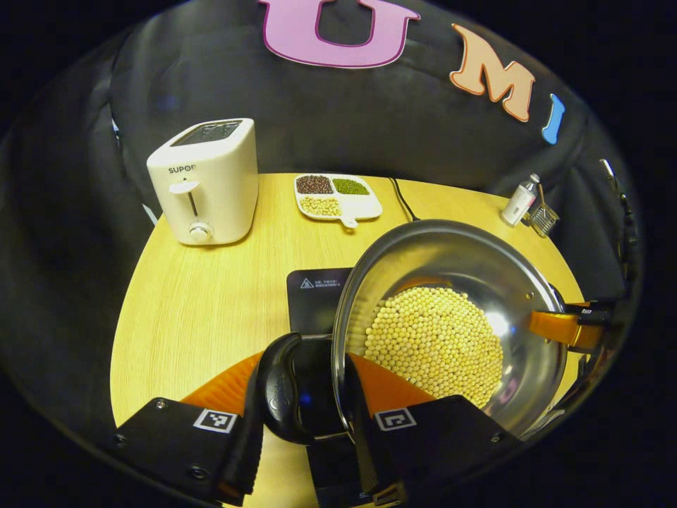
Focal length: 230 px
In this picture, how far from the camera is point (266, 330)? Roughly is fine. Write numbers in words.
twenty-three centimetres
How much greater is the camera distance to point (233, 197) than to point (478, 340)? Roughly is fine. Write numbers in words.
seven centimetres
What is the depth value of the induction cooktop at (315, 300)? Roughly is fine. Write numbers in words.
twenty-two centimetres
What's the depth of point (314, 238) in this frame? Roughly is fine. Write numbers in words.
thirty-five centimetres
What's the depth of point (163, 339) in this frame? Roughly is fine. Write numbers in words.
nineteen centimetres
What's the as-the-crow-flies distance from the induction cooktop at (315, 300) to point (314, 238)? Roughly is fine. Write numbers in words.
fifteen centimetres
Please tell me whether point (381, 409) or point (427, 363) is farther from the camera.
point (427, 363)
